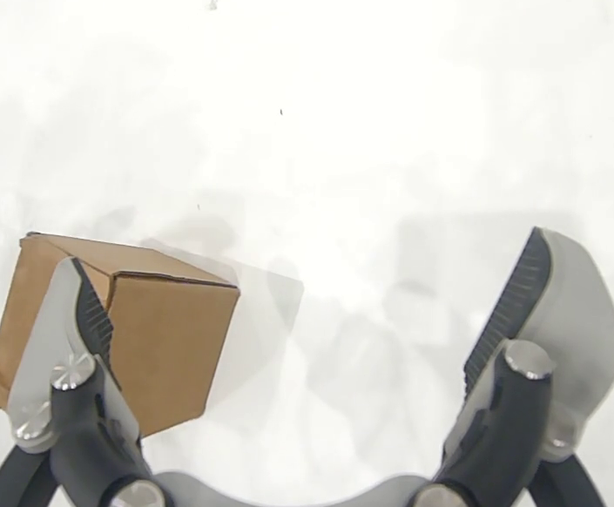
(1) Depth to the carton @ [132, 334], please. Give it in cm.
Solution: Somewhere near 17.2 centimetres.
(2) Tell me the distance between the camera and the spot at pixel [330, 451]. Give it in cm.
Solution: 20.1 centimetres from the camera.
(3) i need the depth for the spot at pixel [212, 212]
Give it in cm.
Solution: Approximately 25.2 centimetres.
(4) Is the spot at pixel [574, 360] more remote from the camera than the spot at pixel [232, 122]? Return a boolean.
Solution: false
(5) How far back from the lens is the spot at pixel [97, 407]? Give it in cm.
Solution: 7.7 centimetres.
